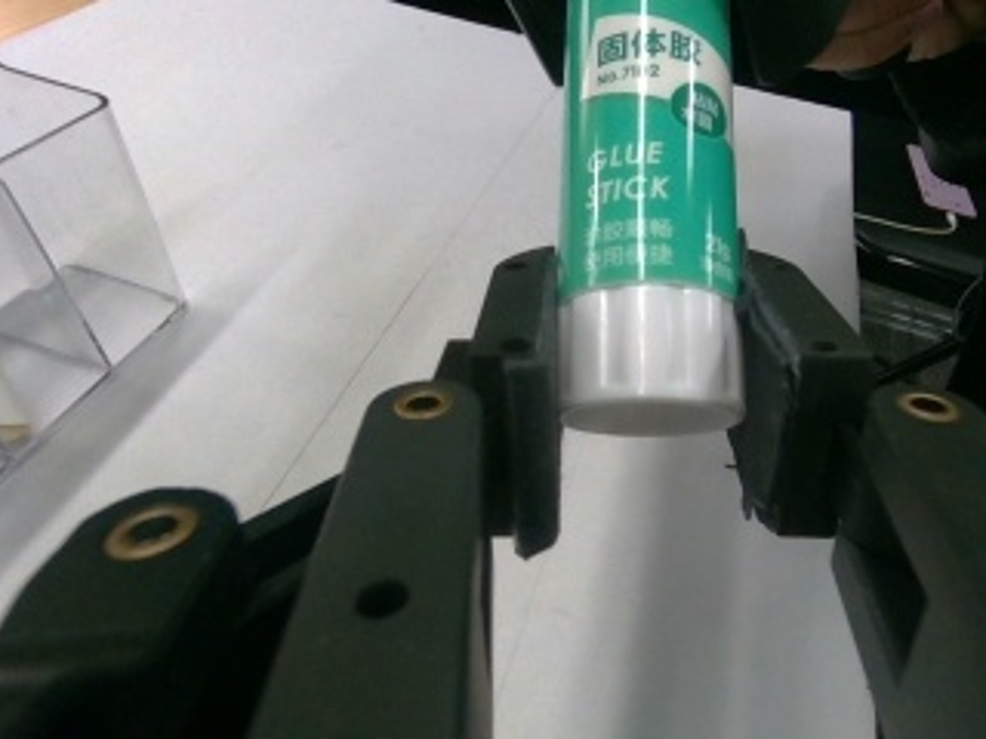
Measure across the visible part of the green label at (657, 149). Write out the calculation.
True span ≈ 2.7 cm
Edges: (568, 149), (731, 149)
Apparent span = 731 − 568 = 163 px
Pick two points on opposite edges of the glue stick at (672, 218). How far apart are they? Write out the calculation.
True span ≈ 2.7 cm
Edges: (565, 218), (734, 218)
Apparent span = 734 − 565 = 169 px
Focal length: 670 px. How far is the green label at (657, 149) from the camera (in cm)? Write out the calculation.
Distance = focal length × true span ÷ apparent span = 670 × 2.7 ÷ 163 = 11.1 cm
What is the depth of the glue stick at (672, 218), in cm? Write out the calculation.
Distance = focal length × true span ÷ apparent span = 670 × 2.7 ÷ 169 = 10.7 cm
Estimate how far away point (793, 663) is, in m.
0.20
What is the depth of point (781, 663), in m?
0.20
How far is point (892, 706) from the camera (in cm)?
7.2
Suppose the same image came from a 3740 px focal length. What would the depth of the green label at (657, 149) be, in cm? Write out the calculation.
Distance = focal length × true span ÷ apparent span = 3740 × 2.7 ÷ 163 = 62.0 cm
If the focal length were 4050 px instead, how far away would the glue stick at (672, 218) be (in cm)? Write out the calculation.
Distance = focal length × true span ÷ apparent span = 4050 × 2.7 ÷ 169 = 64.7 cm
